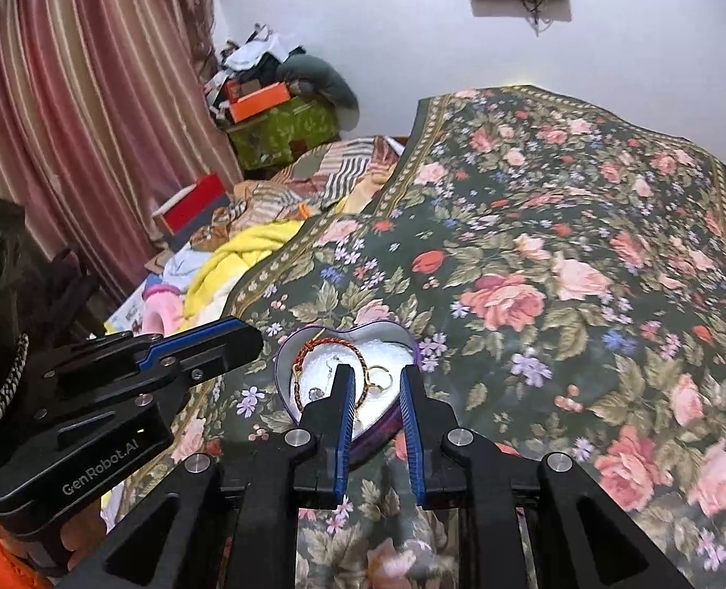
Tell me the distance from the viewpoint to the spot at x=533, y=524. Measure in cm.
I'd say 5.6 cm.
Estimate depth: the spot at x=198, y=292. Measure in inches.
Roughly 19.2 in.
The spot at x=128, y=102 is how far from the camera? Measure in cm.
Its depth is about 114.3 cm.
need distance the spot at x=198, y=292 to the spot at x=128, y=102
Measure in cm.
It's about 154.2 cm.
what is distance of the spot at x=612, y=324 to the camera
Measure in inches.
Its depth is about 7.4 in.
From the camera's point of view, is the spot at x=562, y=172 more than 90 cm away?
nope
